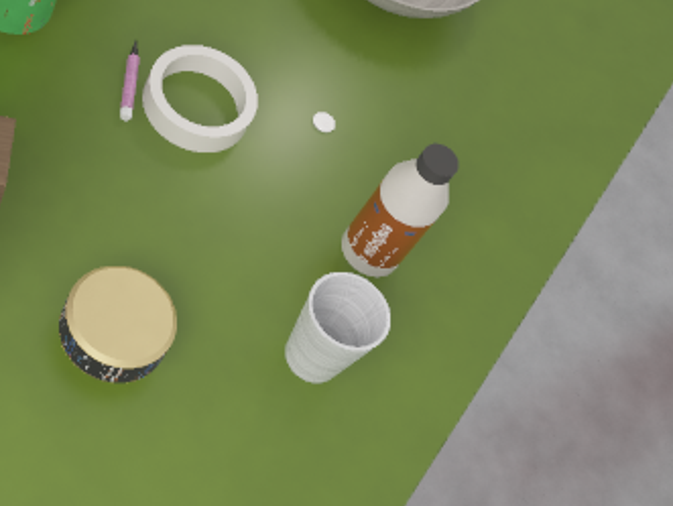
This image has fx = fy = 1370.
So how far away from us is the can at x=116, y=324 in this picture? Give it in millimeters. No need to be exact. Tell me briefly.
I'd say 1004 mm.

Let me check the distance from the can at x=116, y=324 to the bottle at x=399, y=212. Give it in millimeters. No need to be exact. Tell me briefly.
Close to 240 mm.

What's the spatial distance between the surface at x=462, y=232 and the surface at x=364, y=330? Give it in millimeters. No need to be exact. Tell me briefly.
190 mm

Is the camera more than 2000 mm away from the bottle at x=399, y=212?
no

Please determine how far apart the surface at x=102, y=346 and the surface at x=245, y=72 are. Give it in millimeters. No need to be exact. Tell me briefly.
It's about 312 mm.

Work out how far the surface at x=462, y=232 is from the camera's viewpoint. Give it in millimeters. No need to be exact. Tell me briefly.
1217 mm from the camera.

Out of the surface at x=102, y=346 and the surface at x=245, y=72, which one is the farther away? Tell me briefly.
My answer is the surface at x=245, y=72.

